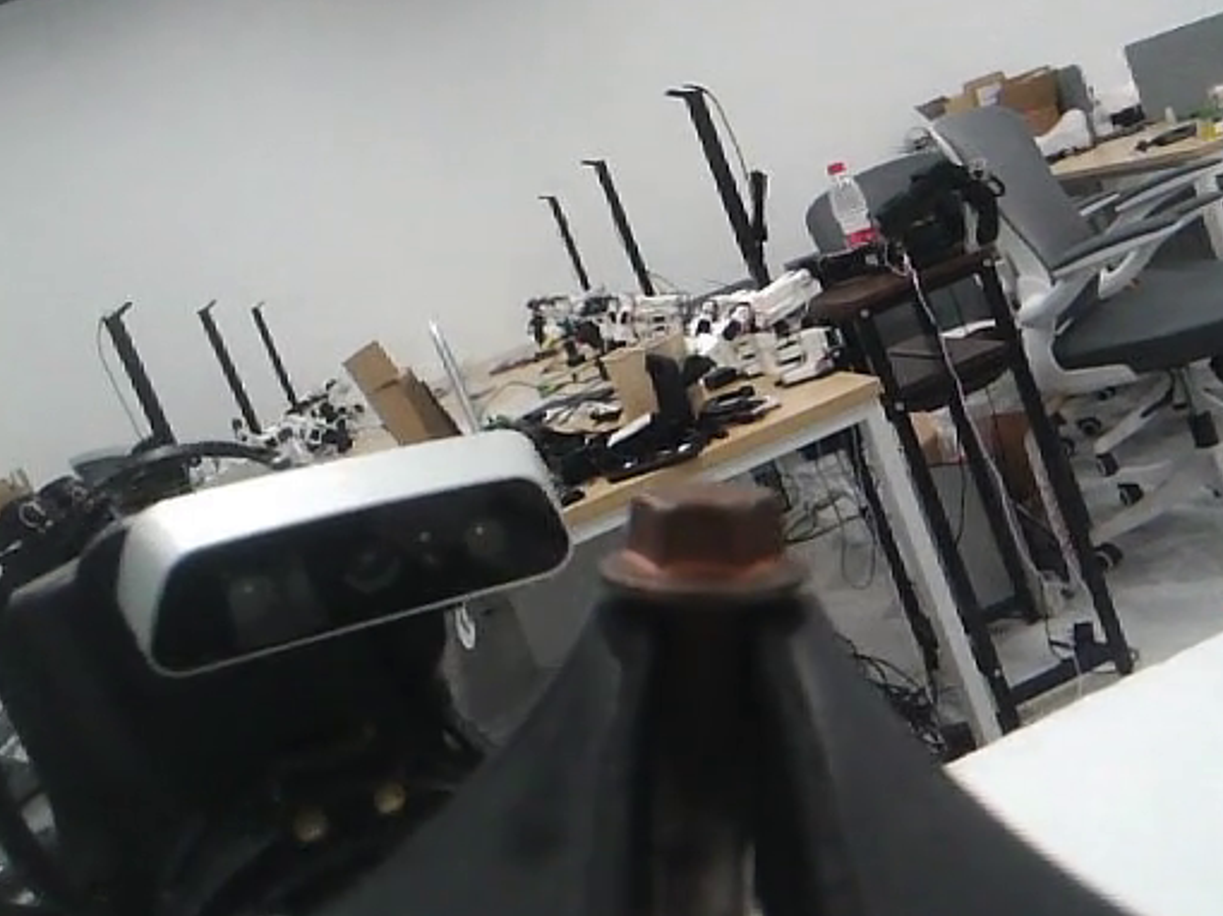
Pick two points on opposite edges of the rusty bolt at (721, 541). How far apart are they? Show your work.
Actual span ≈ 1.5 cm
Opposite edges: (627, 539), (786, 544)
Span in the image = sqrt((786 - 627)^2 + (544 - 539)^2) = 159 px
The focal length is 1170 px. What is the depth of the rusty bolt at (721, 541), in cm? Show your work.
Depth = focal length * actual span / span in the image = 1170 * 1.5 / 159 = 11.0 cm
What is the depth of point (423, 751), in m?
0.211
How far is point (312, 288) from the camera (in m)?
4.444
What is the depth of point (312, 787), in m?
0.203
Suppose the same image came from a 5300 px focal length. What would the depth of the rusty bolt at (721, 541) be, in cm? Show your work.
Depth = focal length * actual span / span in the image = 5300 * 1.5 / 159 = 50.0 cm
